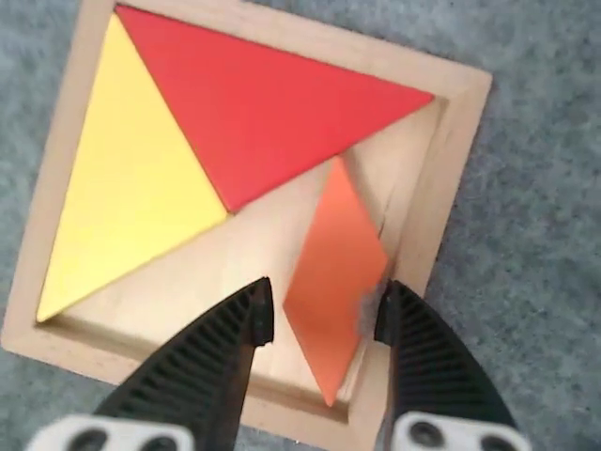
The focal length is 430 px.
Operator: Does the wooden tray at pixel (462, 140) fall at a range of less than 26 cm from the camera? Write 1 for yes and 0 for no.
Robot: 1
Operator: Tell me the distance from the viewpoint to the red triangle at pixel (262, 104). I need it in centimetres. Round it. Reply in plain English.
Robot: The red triangle at pixel (262, 104) appears at a camera distance of 14 cm.
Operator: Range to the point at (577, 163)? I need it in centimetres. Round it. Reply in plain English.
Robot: From where the picture was taken, the point at (577, 163) is about 13 cm away.
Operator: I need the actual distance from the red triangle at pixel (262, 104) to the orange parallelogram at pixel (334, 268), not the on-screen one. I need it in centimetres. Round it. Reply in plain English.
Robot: Going straight from the red triangle at pixel (262, 104) to the orange parallelogram at pixel (334, 268) covers 6 cm.
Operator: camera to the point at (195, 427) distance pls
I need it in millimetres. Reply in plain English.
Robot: From the viewpoint of this photo, the point at (195, 427) is 77 mm away.
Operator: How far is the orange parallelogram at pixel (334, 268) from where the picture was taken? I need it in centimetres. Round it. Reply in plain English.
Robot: In camera coordinates, the orange parallelogram at pixel (334, 268) has a depth of 13 cm.
